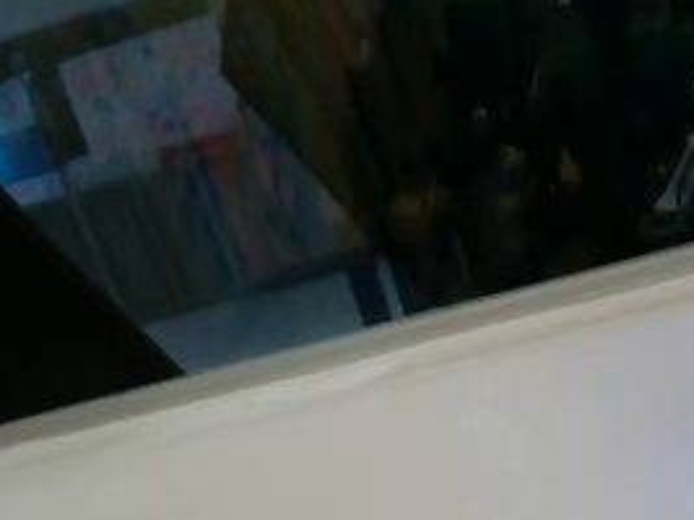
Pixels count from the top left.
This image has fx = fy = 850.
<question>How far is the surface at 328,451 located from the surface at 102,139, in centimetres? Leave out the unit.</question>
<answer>28.6</answer>
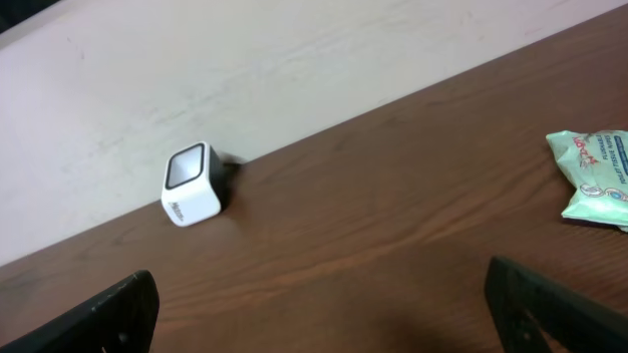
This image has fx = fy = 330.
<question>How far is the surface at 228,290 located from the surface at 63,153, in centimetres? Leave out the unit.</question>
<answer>50.4</answer>
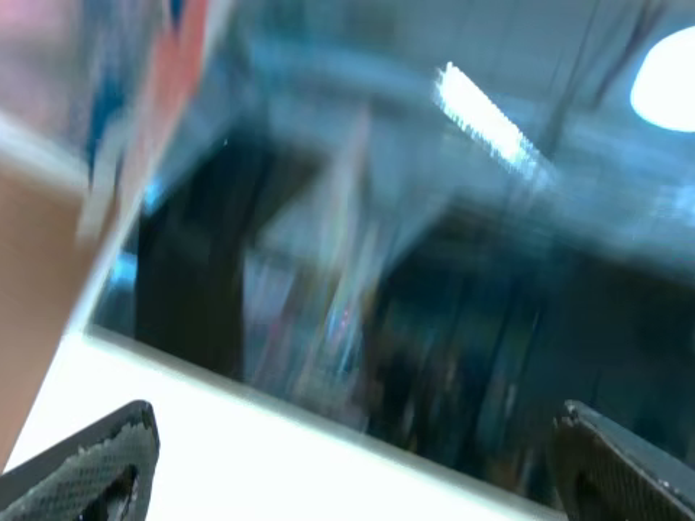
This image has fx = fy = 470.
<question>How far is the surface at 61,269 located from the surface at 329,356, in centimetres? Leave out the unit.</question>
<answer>139.9</answer>
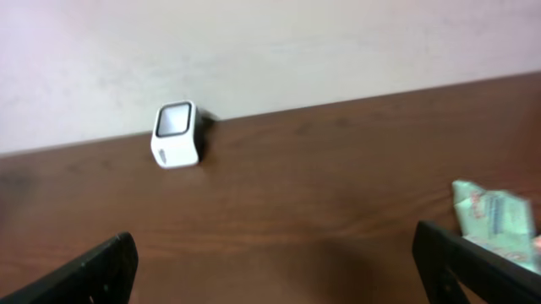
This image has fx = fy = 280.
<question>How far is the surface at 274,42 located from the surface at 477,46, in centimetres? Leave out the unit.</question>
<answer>40.0</answer>
